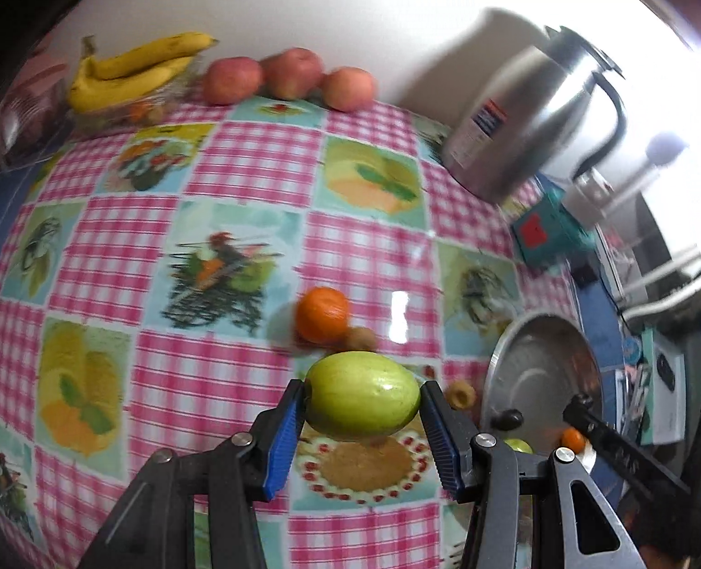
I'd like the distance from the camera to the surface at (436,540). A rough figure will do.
15 centimetres

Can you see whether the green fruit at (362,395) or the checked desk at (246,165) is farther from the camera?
the checked desk

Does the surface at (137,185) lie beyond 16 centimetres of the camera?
yes

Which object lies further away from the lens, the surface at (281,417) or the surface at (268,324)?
the surface at (268,324)

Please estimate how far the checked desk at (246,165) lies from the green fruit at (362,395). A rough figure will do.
24 centimetres

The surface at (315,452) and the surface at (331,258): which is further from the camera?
the surface at (331,258)

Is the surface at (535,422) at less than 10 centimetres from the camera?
no

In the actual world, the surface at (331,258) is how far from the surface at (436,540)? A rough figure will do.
26 centimetres

